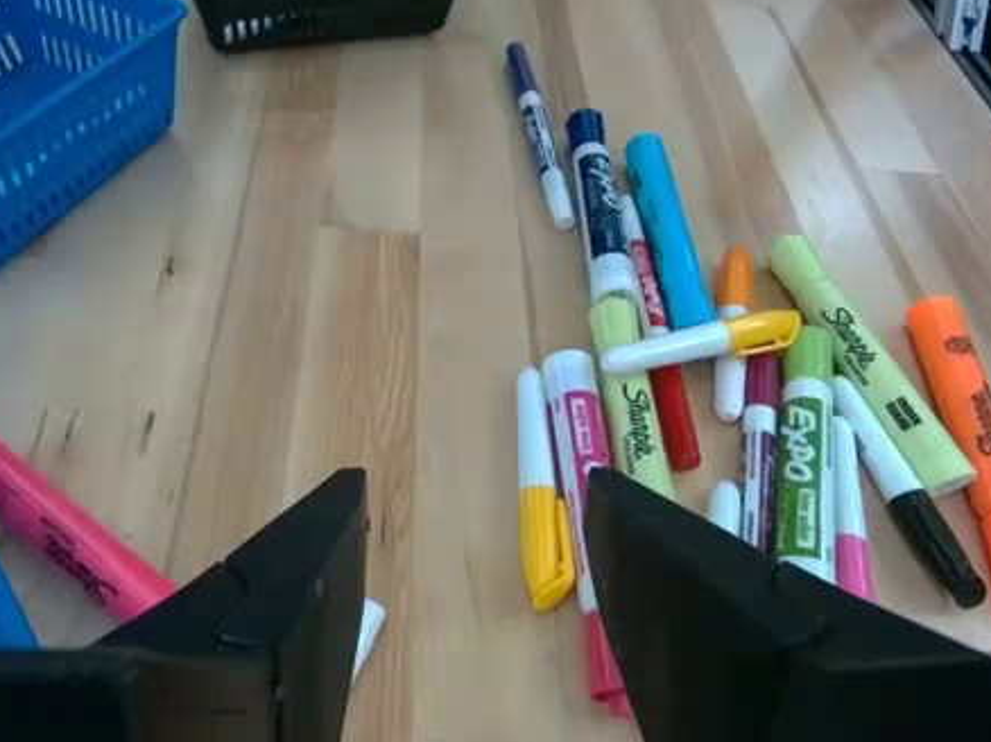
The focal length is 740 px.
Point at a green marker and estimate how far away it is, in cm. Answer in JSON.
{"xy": [924, 442], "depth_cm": 25.2}
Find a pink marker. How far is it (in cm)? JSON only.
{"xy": [582, 449], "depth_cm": 24.0}
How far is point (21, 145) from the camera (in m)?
0.264
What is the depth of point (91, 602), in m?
0.218
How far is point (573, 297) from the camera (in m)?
0.301
